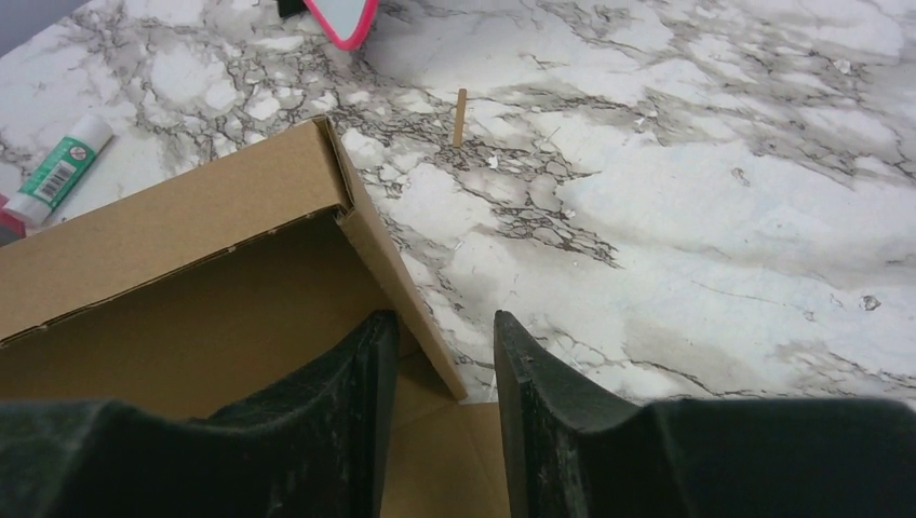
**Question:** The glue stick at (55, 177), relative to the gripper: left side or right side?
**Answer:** left

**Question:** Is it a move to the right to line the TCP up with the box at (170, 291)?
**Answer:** no

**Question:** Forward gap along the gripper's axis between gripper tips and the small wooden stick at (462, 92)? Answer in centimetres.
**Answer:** 19.3

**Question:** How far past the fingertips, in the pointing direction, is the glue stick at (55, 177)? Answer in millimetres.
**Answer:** 153

